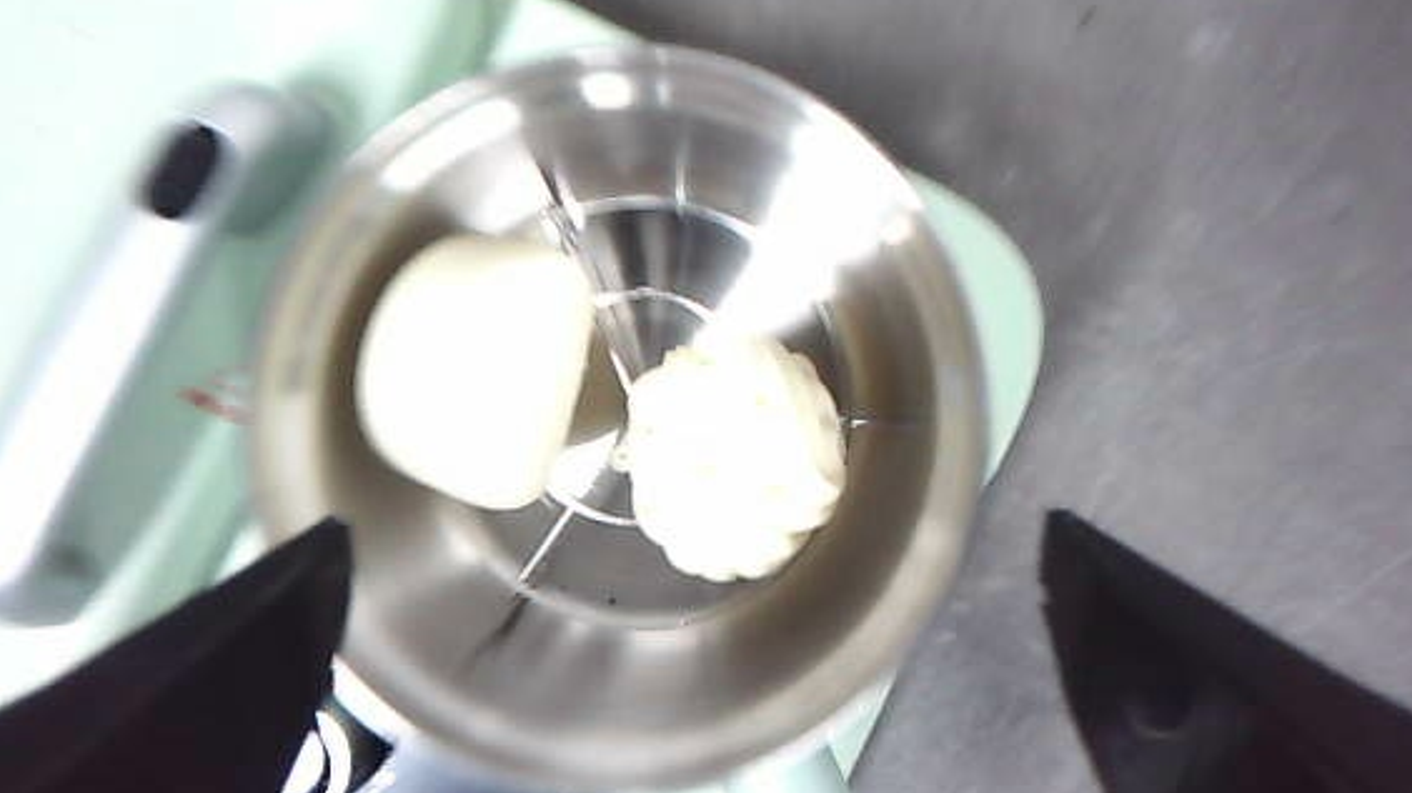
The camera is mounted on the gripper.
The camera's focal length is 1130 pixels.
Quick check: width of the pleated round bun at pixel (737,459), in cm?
Probably around 4.9 cm.
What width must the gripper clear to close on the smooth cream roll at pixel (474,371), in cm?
Probably around 5.1 cm.
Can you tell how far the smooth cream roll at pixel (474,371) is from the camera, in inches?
Depth: 10.0 in.
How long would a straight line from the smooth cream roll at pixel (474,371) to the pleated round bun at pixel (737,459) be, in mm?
The distance is about 62 mm.
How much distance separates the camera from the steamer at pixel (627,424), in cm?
Depth: 28.0 cm.
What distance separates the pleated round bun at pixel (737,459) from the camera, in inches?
Close to 9.8 in.
